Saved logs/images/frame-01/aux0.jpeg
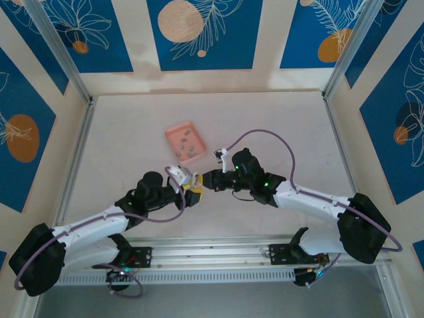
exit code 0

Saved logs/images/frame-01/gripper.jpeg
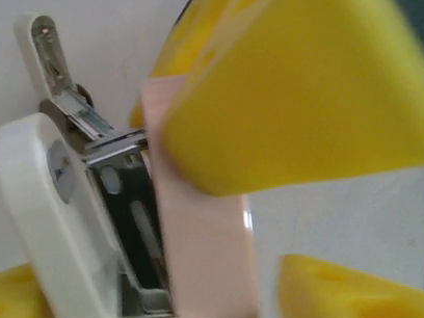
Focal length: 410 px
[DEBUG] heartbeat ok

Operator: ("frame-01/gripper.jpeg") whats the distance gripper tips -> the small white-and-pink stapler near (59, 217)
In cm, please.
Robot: 4.0 cm
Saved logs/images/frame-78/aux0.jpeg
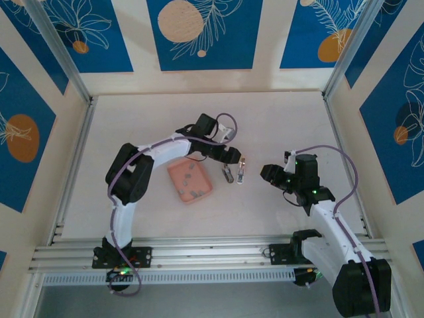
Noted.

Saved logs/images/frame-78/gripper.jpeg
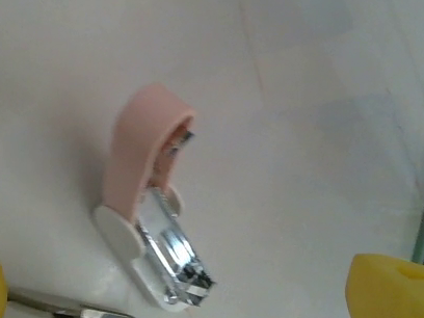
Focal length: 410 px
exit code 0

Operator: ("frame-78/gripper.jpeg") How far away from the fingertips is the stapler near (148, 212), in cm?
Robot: 6.8 cm
